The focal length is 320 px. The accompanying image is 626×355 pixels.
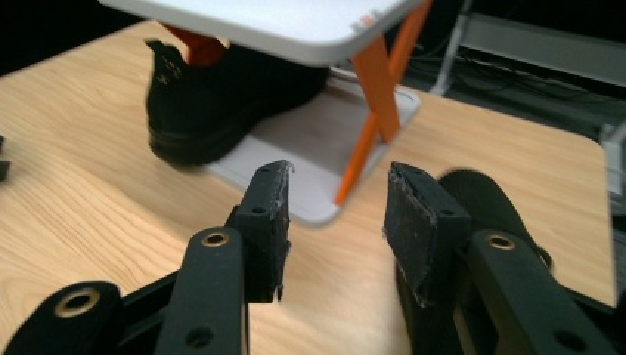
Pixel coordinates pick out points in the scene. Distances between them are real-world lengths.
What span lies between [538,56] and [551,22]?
137mm

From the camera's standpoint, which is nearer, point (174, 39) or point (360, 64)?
point (360, 64)

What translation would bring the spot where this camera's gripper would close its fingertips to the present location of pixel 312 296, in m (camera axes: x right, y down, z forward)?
(-0.009, 0.088, 0.141)

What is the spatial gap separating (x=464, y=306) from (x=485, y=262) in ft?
0.048

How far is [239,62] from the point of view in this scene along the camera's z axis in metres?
0.326

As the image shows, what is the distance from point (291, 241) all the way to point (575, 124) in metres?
1.766

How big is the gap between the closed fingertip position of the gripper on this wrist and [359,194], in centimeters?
21.8

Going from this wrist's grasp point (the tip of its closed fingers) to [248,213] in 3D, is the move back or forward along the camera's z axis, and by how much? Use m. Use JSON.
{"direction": "back", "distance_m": 0.037}

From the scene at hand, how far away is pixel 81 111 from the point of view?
1.425ft

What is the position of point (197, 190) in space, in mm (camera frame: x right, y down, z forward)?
(-120, 13, 333)

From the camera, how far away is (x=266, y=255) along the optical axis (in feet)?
0.252

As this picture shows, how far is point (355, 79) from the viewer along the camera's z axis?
459mm

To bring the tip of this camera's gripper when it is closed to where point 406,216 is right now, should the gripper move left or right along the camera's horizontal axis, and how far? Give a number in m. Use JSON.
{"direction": "right", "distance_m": 0.017}

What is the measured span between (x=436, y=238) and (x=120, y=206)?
32.8cm

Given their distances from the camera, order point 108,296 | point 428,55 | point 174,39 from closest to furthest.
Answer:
point 108,296, point 174,39, point 428,55

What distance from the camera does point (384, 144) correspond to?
14.35 inches

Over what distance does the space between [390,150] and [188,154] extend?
8.77 inches

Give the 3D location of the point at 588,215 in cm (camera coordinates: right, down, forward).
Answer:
(26.7, 3.7, 30.8)

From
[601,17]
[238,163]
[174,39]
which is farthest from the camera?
[601,17]

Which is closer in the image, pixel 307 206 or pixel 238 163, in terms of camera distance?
pixel 307 206

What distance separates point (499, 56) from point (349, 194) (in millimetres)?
1954

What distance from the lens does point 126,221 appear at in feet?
1.000

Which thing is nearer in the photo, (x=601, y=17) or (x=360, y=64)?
(x=360, y=64)

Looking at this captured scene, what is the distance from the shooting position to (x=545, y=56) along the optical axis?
1.405m

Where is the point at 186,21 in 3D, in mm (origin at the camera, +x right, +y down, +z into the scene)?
(-84, -104, 214)

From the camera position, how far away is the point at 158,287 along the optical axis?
0.067 meters

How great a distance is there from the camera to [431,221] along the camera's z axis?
0.074 m
